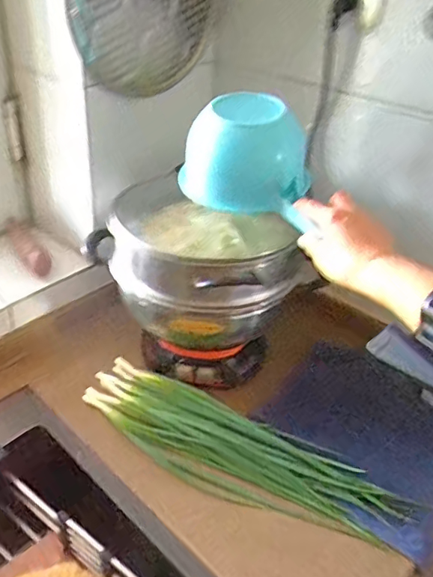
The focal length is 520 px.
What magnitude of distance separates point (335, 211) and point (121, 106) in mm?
391

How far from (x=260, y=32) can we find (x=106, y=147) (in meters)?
0.30

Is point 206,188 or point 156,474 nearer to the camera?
point 206,188

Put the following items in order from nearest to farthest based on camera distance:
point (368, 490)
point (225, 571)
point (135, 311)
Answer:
point (225, 571) < point (368, 490) < point (135, 311)

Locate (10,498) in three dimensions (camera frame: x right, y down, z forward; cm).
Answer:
(-26.8, 27.0, 68.9)

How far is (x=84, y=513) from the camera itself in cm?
64.3

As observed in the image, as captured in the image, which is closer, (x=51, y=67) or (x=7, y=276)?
(x=51, y=67)

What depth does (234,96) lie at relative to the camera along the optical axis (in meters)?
0.59

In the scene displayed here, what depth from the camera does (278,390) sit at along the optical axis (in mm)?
855

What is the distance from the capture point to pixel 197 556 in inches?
23.48

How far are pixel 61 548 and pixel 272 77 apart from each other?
0.72 metres

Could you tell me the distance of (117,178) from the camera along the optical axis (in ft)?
2.56

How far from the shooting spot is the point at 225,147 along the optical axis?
581mm

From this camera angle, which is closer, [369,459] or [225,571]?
[225,571]

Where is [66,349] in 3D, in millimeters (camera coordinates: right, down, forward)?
(-242, 97, 838)

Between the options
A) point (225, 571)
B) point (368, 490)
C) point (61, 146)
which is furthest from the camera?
point (61, 146)

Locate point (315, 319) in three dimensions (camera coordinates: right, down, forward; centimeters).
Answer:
(14.7, 4.5, 78.1)

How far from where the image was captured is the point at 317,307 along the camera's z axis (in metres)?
0.77

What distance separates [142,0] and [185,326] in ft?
1.50

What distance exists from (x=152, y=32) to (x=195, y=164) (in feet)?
0.88

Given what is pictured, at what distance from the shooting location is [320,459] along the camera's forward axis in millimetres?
670

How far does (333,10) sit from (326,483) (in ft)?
1.95

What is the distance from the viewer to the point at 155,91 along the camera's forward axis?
0.79m
